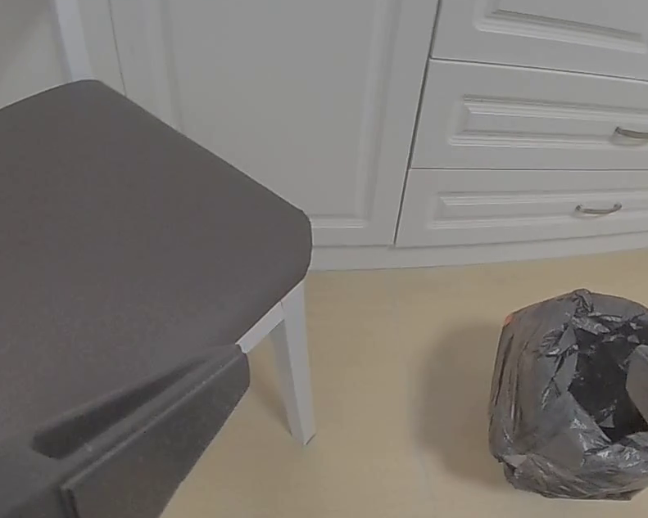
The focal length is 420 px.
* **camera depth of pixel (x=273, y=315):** 346 mm.
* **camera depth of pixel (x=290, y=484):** 594 mm.
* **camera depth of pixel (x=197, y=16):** 452 mm.
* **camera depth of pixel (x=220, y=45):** 480 mm.
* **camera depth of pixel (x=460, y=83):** 511 mm.
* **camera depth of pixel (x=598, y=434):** 371 mm.
